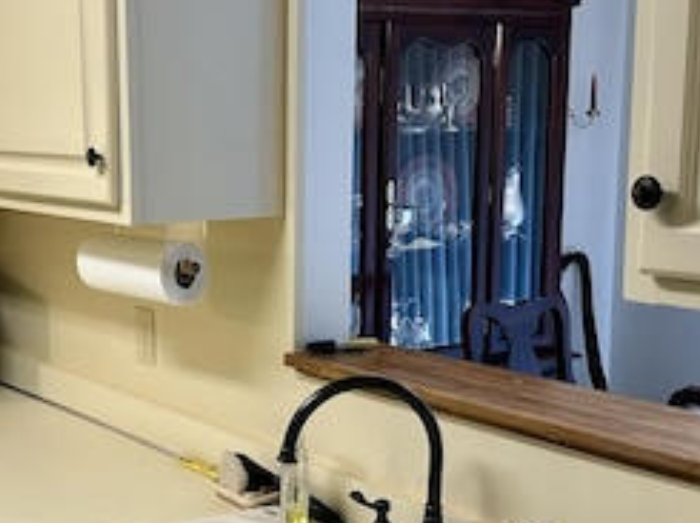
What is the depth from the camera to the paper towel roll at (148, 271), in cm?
200.8
